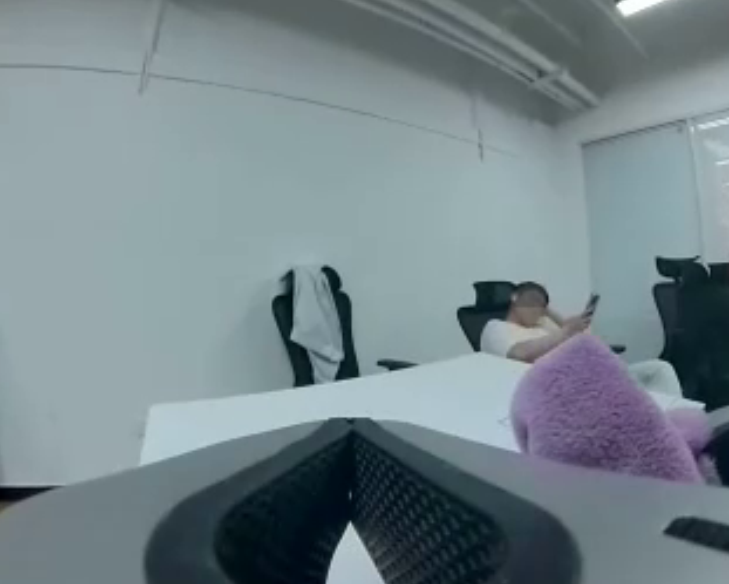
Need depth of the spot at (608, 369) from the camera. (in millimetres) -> 115 mm or so.
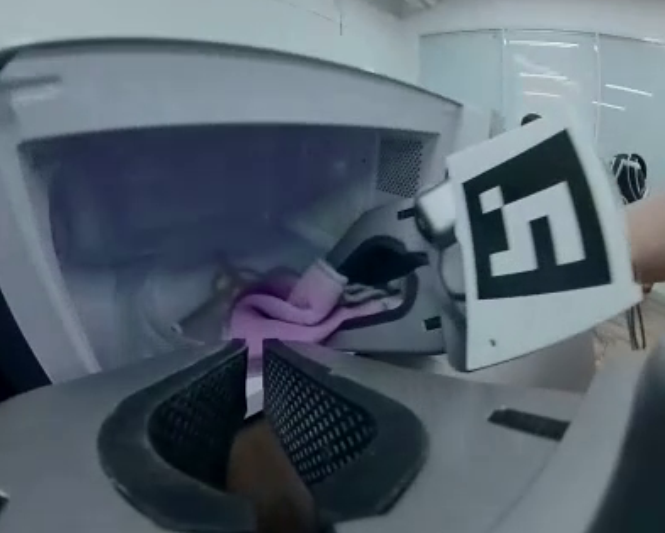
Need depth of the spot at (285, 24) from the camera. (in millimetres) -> 1533 mm or so.
